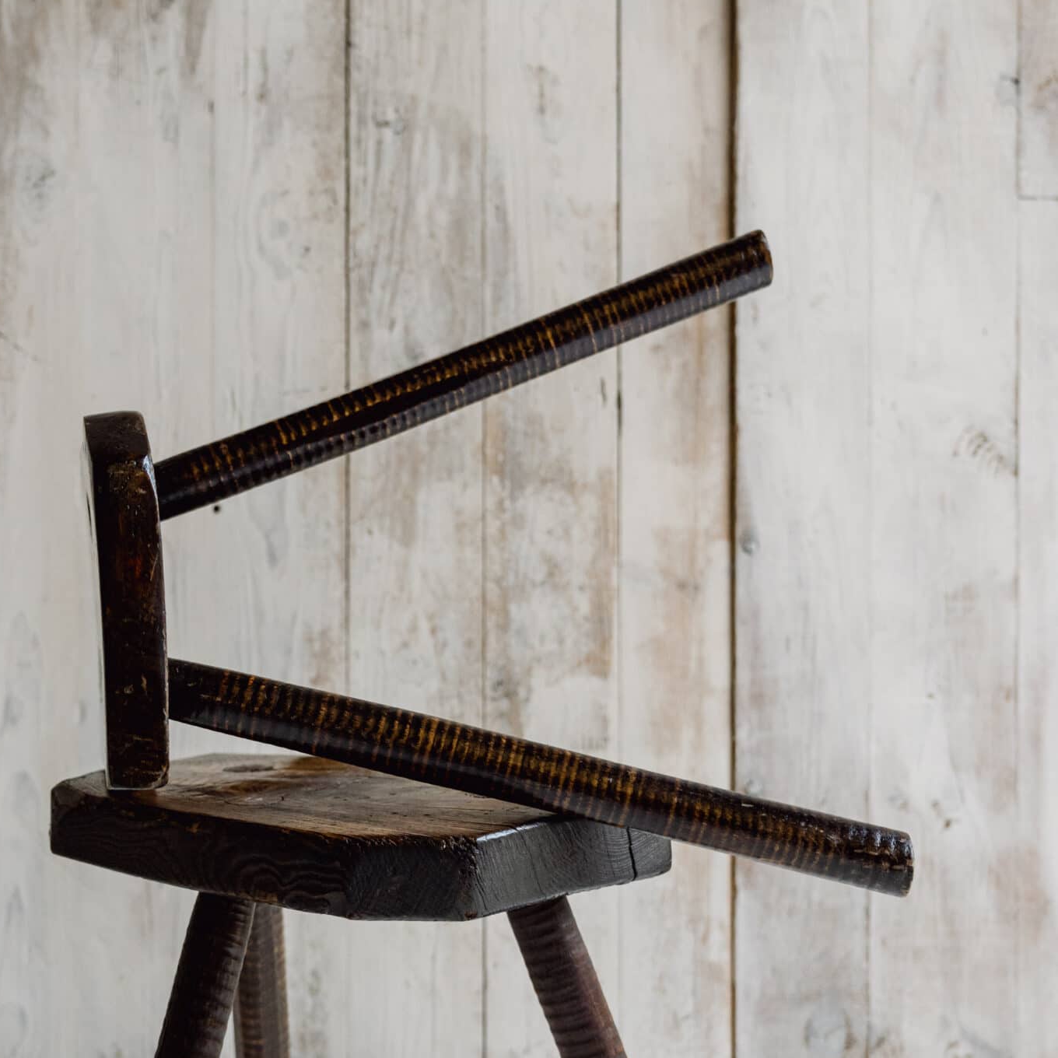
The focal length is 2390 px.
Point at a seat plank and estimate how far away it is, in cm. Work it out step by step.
Location: (340, 838)
Endpoints: (53, 814), (668, 867)
Size in pixels = √((668 − 53)² + (867 − 814)²) = 617 px
Physical size ≈ 34.2 cm
Distance from the camera = focal length × physical size ÷ size in pixels = 2390 × 34.2 ÷ 617 = 132.5 cm
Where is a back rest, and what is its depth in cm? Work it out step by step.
Location: (129, 599)
Endpoints: (117, 411), (141, 790)
Size in pixels = √((141 − 117)² + (790 − 411)²) = 380 px
Physical size ≈ 19.5 cm
Distance from the camera = focal length × physical size ÷ size in pixels = 2390 × 19.5 ÷ 380 = 122.6 cm
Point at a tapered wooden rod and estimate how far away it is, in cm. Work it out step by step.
Location: (539, 774)
Endpoints: (169, 684), (909, 863)
Size in pixels = √((909 − 169)² + (863 − 684)²) = 761 px
Physical size ≈ 40.5 cm
Distance from the camera = focal length × physical size ÷ size in pixels = 2390 × 40.5 ÷ 761 = 127.2 cm
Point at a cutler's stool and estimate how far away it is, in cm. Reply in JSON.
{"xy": [380, 870], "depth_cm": 127.1}
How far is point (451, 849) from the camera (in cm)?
127.2
